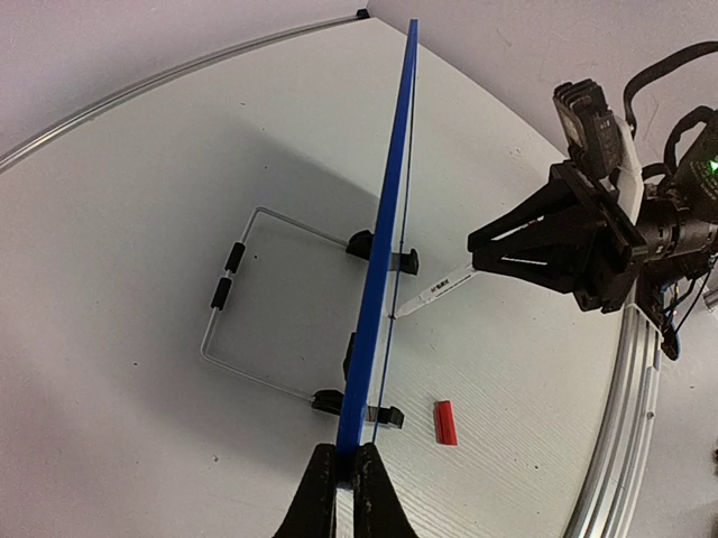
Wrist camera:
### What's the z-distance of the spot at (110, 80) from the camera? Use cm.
39.2

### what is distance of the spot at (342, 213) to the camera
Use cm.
40.1

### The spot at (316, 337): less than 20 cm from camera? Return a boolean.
false

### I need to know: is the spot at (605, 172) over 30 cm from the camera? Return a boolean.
false

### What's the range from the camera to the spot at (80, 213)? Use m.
0.305

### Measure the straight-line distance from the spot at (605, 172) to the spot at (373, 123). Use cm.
36.6

